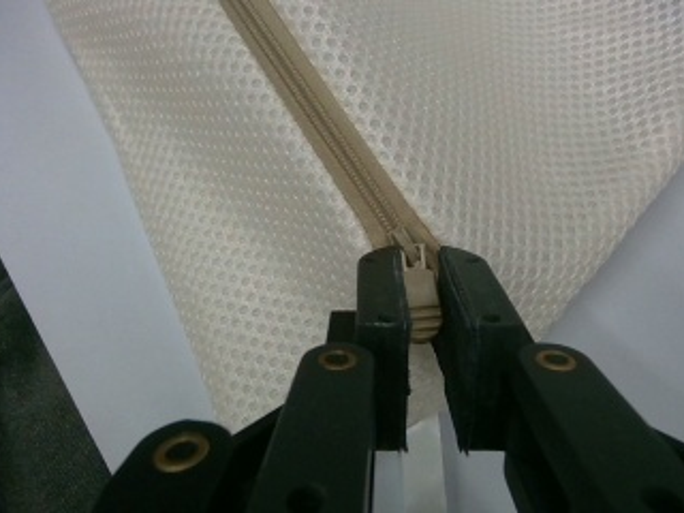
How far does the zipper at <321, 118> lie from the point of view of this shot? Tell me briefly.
Roughly 0.114 m from the viewpoint.
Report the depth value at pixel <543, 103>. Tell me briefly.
About 0.140 m.
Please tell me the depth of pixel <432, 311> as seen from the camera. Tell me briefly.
Pixel <432, 311> sits about 0.089 m away.
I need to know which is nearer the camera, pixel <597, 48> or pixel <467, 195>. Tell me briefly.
Pixel <467, 195> is nearer.
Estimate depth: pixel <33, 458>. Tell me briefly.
About 0.197 m from the camera.
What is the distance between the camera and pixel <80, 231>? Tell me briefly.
Somewhere near 0.176 m.
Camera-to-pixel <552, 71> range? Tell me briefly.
Looks like 0.147 m.
